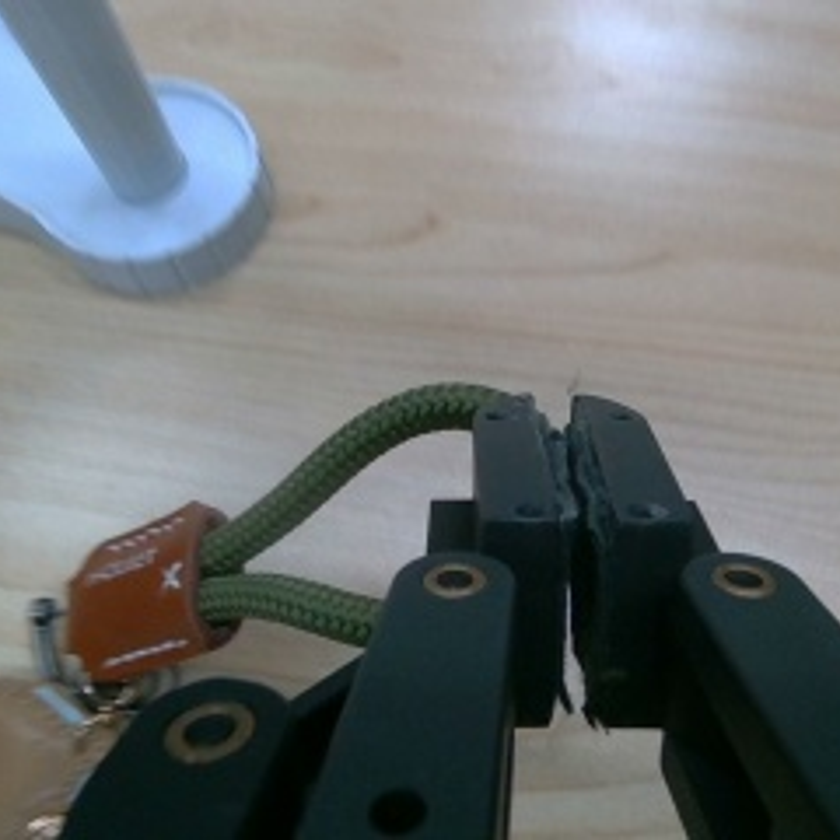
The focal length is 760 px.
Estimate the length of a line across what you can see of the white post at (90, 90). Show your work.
Real span ~ 1.9 cm
Edges: (64, 107), (135, 62)
Apparent span = sqrt((135 - 64)**2 + (107 - 62)**2) = 84 px
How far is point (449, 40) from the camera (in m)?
0.238
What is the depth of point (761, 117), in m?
0.234
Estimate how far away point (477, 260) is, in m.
0.207
